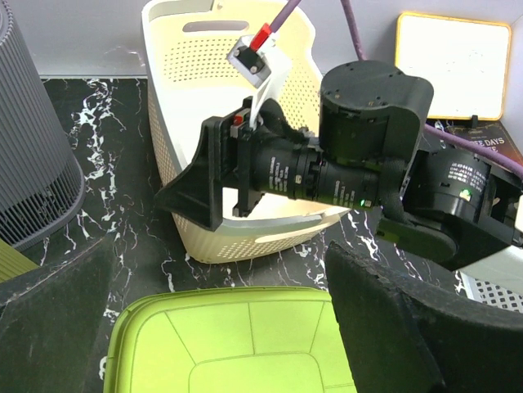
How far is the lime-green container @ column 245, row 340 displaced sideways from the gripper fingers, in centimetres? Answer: Just about 2.9 centimetres to the right.
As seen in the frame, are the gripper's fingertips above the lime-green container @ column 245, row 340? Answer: Yes.
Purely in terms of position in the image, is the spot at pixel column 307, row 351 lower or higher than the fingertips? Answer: In the image, the spot at pixel column 307, row 351 appears lower than the fingertips.
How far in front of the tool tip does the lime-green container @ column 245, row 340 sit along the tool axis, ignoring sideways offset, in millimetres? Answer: About 65 millimetres along the axis.
